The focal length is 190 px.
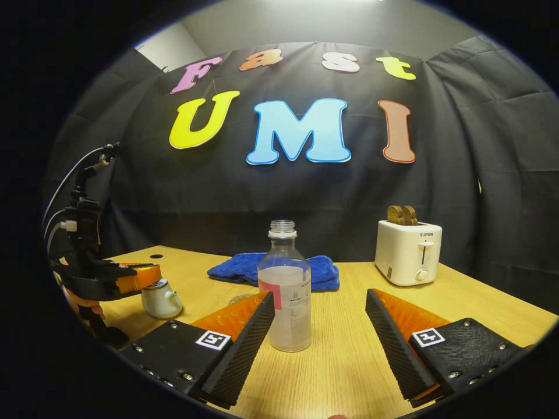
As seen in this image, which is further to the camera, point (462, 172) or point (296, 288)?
point (462, 172)

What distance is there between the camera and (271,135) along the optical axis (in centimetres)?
62.8

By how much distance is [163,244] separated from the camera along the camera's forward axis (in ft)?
2.482

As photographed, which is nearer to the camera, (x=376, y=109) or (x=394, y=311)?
(x=394, y=311)

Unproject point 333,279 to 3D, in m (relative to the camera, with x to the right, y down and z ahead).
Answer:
(0.121, 0.186, 0.396)

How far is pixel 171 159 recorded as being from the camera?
0.716 m

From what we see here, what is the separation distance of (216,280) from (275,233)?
34.4 centimetres

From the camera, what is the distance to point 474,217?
42.6 cm

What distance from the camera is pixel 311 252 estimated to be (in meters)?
0.614

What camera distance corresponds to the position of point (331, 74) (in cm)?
57.7

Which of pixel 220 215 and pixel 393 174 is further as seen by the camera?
pixel 220 215

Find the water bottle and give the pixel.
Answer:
[285, 286]

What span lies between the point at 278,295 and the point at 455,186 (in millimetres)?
734

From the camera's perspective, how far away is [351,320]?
23.9cm

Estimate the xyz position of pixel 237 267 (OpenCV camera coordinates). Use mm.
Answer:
(-107, 159, 431)

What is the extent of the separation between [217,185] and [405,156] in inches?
27.16

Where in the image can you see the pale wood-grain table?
(340, 361)

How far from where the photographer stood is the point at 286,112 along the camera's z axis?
61.7 centimetres

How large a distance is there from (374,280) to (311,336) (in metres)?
0.296

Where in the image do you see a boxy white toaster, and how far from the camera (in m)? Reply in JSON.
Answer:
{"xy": [408, 252], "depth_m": 0.314}
